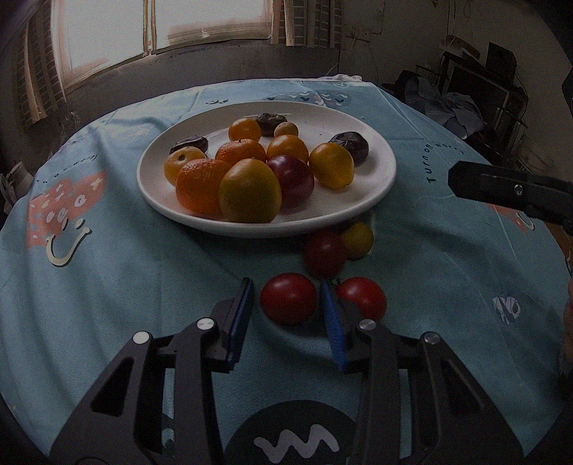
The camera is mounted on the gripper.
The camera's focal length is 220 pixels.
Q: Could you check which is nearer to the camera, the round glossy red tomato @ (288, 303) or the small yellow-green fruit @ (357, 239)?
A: The round glossy red tomato
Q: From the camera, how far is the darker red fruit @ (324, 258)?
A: ~5 in
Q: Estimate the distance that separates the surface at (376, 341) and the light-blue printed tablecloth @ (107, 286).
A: ~7 in
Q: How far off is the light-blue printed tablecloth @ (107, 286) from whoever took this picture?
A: ~5 in
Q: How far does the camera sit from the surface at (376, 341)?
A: ~3 in
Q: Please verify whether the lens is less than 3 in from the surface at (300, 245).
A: No
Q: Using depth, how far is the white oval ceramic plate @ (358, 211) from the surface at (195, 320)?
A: ~5 in
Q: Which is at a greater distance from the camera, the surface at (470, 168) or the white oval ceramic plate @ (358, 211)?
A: The white oval ceramic plate @ (358, 211)
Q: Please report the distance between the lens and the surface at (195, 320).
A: ~5 in
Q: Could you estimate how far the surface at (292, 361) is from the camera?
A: ~4 in
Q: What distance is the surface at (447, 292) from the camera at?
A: ~5 in
